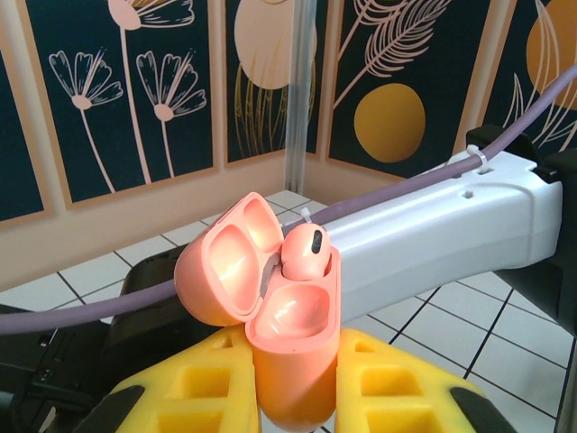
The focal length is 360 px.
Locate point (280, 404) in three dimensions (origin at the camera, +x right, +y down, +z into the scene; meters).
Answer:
(-0.001, 0.041, 0.077)

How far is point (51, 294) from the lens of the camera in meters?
0.56

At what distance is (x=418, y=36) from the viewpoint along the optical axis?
28.56 inches

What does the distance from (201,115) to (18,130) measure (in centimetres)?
33.0

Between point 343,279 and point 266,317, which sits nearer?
point 266,317

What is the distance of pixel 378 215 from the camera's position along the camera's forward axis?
18.4 cm

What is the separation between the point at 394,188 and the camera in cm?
19.4

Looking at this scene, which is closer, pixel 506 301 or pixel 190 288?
pixel 190 288

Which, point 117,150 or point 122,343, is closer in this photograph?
point 122,343

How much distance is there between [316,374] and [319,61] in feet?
3.03

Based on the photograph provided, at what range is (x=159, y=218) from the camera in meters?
0.75

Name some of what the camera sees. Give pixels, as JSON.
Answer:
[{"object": "pink case", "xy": [290, 336]}]

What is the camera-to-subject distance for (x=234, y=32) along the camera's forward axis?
29.61 inches

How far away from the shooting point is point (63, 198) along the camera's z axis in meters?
0.60

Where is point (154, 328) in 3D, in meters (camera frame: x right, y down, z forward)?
(-0.058, 0.048, 0.156)

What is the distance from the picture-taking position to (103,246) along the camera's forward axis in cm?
67.8

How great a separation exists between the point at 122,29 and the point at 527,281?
0.66 meters

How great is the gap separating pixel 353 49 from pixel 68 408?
33.60 inches
